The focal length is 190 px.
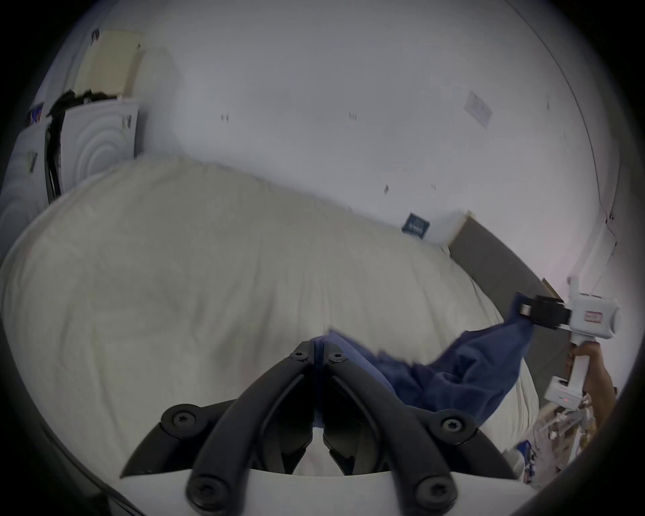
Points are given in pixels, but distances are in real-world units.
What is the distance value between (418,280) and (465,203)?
2.854 ft

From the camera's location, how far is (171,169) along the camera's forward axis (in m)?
0.612

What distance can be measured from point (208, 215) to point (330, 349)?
53.2 cm

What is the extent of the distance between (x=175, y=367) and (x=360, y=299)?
40.4 cm

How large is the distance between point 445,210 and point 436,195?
143 millimetres

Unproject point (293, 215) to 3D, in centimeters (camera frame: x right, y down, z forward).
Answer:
(-10.7, -15.7, 67.1)

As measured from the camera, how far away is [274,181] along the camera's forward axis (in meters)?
0.977

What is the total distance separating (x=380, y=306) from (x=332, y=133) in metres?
0.852

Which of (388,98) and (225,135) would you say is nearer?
(388,98)

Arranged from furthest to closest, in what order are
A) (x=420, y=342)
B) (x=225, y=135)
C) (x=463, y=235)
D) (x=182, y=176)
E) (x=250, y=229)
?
1. (x=463, y=235)
2. (x=225, y=135)
3. (x=182, y=176)
4. (x=250, y=229)
5. (x=420, y=342)

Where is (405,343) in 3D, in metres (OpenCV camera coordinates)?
(0.192, 0.196, 0.392)

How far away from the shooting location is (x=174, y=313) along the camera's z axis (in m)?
0.244

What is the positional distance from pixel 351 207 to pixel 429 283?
0.623 meters

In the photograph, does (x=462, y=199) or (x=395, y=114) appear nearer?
(x=395, y=114)

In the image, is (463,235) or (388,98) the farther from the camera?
(463,235)

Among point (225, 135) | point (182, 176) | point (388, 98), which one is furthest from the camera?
point (225, 135)

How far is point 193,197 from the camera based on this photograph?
20.37 inches

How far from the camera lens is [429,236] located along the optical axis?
119.4 cm

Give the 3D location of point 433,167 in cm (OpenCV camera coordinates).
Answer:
(65.2, -54.1, 92.4)

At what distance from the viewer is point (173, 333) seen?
222mm

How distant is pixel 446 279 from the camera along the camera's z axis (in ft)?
2.453

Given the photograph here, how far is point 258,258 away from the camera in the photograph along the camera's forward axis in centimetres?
42.7

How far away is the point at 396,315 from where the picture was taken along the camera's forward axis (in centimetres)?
45.6
